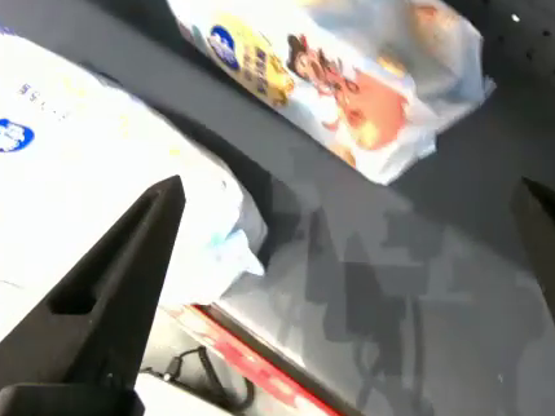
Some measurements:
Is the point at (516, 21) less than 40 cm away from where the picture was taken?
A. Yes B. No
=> A
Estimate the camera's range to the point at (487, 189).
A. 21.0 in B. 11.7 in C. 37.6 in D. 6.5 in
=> B
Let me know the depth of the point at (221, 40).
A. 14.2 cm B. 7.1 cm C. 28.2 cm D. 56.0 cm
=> C
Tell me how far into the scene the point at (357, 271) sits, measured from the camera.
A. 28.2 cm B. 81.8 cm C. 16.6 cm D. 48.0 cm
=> A
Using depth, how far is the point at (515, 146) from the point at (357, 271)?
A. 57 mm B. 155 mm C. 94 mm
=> B
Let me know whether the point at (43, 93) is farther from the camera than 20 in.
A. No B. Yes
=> A
